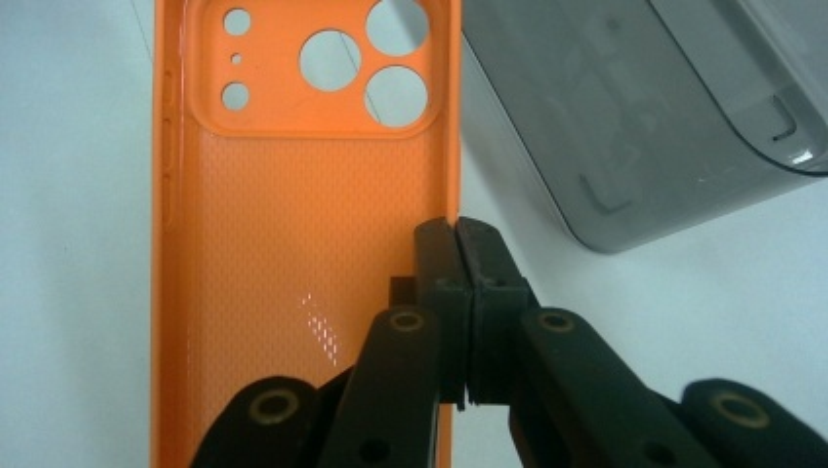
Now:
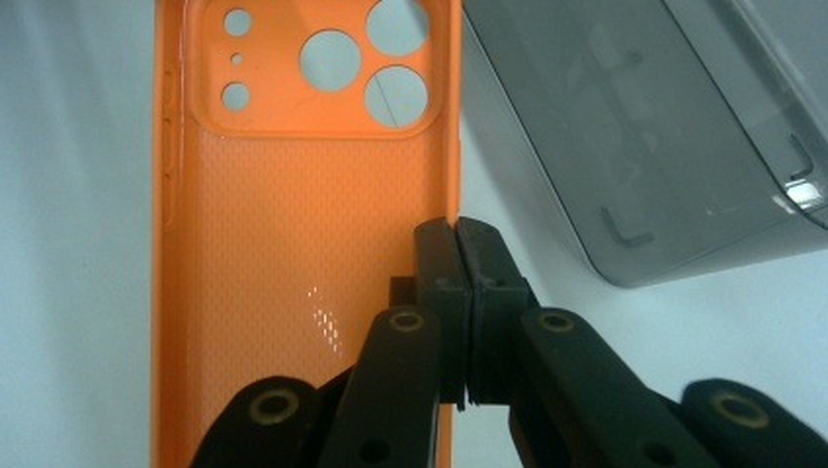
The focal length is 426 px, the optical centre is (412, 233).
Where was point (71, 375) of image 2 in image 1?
[60, 359]
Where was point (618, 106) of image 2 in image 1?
[582, 68]
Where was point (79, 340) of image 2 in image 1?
[67, 325]
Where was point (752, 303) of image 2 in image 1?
[735, 265]
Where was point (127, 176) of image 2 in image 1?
[109, 165]
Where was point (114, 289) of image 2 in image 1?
[99, 275]
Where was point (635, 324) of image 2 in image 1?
[617, 291]
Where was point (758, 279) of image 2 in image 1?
[741, 242]
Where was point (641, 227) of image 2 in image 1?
[613, 189]
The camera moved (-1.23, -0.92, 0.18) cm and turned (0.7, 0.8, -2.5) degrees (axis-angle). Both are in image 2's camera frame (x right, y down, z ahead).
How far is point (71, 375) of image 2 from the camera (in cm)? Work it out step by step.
In image 1: (60, 359)
Lens distortion: small
Without the rotation = (60, 359) rotated by (-0.7, -0.8, 2.5) degrees = (43, 350)
Shift in x = 43 - 71 = -28 px
Pixels from centre = 43 - 412 = -369 px
Depth = (focal length × move right - pixels from centre × move ahead) / shift = (426 × (-1.23) - (-369) × 0.18) / (-28) = (-523.98 - (-66.42)) / (-28) = -457.56 / (-28) = 16.3 cm
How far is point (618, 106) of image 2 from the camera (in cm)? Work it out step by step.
In image 1: (582, 68)
Lens distortion: small
Without the rotation = (582, 68) rotated by (-0.7, -0.8, 2.5) degrees = (581, 82)
Shift in x = 581 - 618 = -37 px
Pixels from centre = 581 - 412 = 169 px
Depth = (focal length × move right - pixels from centre × move ahead) / shift = (426 × (-1.23) - 169 × 0.18) / (-37) = (-523.98 - 30.42) / (-37) = -554.4 / (-37) = 15.0 cm
